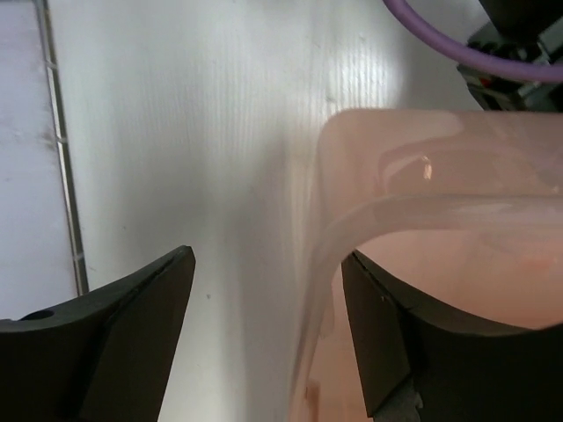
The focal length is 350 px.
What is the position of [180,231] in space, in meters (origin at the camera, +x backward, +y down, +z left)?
(-0.281, 0.013, 0.082)

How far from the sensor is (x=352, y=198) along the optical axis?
25.3 cm

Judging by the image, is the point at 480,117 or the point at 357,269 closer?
the point at 357,269

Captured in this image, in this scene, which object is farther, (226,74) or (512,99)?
(226,74)

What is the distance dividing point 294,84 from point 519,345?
0.24 meters

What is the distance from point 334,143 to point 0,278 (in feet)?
0.97

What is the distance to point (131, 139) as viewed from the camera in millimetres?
265

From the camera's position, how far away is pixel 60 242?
10.96 inches

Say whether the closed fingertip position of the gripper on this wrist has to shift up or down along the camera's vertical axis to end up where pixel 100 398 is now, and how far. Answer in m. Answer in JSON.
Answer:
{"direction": "down", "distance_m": 0.024}

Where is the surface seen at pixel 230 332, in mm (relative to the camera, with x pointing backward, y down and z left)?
(-300, 102, 45)

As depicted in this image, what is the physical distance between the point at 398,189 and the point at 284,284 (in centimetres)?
12.0

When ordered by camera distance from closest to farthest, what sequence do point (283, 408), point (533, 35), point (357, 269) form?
1. point (357, 269)
2. point (533, 35)
3. point (283, 408)

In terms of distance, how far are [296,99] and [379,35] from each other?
0.251 ft

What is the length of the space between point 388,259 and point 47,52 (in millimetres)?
300

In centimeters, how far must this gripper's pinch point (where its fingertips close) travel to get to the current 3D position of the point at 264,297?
15.3

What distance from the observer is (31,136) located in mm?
260

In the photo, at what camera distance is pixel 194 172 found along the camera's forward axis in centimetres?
27.1

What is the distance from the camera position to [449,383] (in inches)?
2.34

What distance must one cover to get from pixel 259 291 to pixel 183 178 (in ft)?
0.37

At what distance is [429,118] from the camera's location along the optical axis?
246 mm

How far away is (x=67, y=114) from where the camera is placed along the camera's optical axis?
0.26 metres

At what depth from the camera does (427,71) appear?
0.842 feet

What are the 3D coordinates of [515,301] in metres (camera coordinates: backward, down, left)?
(-0.273, 0.068, -0.187)

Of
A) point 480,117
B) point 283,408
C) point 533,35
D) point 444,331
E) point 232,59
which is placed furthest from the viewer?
point 283,408

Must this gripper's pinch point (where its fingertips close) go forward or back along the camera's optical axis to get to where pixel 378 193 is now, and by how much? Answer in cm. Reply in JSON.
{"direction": "forward", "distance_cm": 10.0}

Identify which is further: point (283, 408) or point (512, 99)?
point (283, 408)

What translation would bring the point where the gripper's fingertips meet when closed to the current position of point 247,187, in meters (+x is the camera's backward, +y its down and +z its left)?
(-0.124, -0.039, 0.021)
